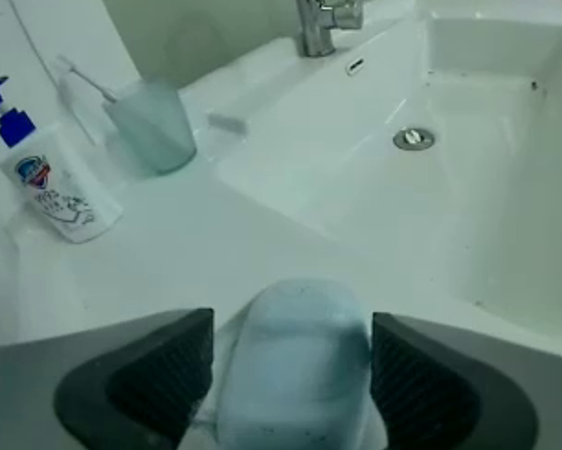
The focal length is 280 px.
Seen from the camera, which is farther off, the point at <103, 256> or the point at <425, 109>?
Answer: the point at <425, 109>
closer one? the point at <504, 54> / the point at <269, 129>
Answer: the point at <269, 129>
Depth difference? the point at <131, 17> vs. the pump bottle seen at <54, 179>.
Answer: 18.6cm
